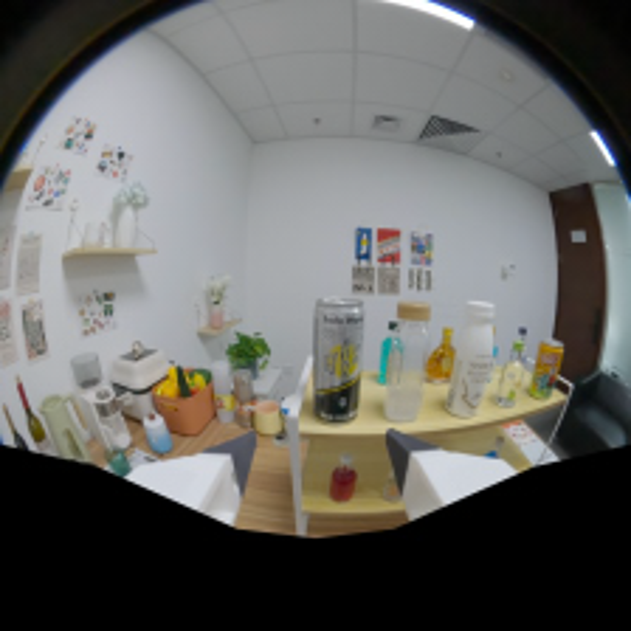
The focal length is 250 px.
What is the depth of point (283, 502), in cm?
44.4
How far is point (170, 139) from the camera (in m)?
0.788
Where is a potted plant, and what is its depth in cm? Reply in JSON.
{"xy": [252, 353], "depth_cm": 143.2}
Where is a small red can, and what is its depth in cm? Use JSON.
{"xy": [345, 483], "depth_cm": 30.2}
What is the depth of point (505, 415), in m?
0.240
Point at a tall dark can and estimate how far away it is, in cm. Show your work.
Position in the image: (339, 359)
Edge pixels: (314, 360), (359, 360)
Apparent span = 359 − 314 = 45 px
Physical span ≈ 4.8 cm
Distance = focal length × physical span / apparent span = 250 × 4.8 / 45 = 26.7 cm
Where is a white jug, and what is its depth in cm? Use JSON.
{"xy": [477, 359], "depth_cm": 24.3}
